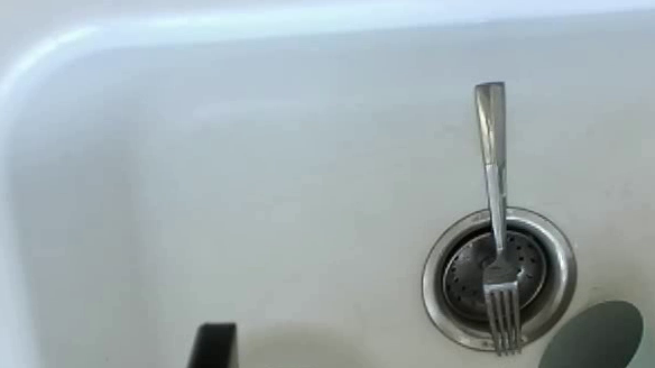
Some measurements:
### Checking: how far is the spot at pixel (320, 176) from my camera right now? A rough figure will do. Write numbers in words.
twenty-two inches

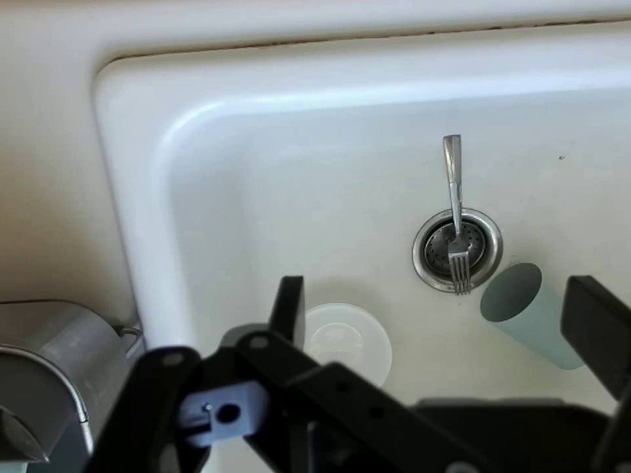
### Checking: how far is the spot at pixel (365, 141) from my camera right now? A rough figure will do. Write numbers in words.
twenty-one inches

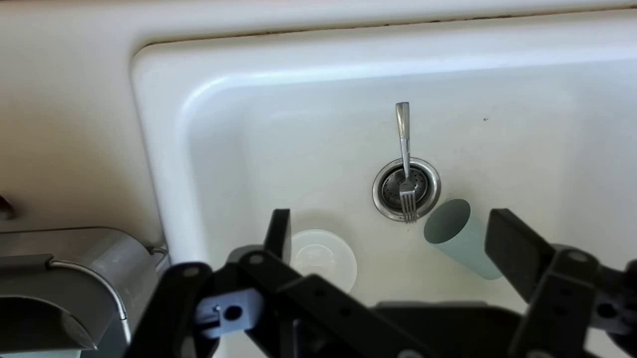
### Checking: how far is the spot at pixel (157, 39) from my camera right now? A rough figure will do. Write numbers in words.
fourteen inches

